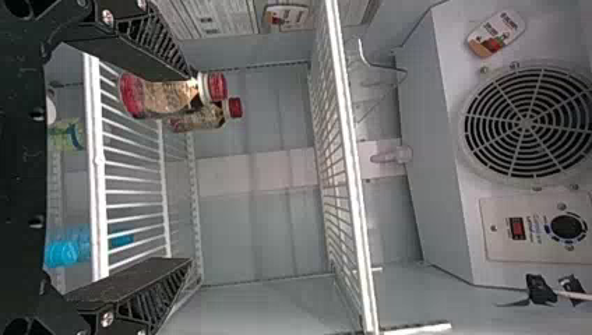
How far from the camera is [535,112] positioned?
421 millimetres

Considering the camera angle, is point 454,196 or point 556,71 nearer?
point 556,71

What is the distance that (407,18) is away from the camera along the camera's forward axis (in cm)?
54.0

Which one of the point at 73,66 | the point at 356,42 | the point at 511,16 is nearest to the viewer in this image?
the point at 356,42

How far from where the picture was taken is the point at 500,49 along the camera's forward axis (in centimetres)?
45.5

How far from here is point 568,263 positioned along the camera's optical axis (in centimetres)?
40.6

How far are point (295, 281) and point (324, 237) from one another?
0.12 m

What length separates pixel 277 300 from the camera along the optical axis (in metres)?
0.51

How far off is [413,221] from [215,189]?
1.460ft

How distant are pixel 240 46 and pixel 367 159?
13.91 inches

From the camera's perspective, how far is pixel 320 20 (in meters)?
0.46

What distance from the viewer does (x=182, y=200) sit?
64.0cm

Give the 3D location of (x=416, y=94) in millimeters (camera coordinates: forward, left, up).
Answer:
(592, -227, 141)

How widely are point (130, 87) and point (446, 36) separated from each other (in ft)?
1.58

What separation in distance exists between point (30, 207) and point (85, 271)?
73.9 cm

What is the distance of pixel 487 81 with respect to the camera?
45.3 centimetres

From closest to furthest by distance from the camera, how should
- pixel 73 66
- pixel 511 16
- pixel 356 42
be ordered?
pixel 356 42
pixel 511 16
pixel 73 66

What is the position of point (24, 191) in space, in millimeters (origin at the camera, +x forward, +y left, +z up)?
(80, 73, -7)

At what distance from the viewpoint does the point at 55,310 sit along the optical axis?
0.277 ft

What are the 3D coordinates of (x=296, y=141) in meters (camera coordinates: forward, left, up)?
(0.695, 0.009, 0.056)

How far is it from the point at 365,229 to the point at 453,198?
0.822 feet

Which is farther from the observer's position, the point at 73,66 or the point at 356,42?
the point at 73,66

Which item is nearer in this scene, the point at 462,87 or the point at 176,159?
the point at 462,87
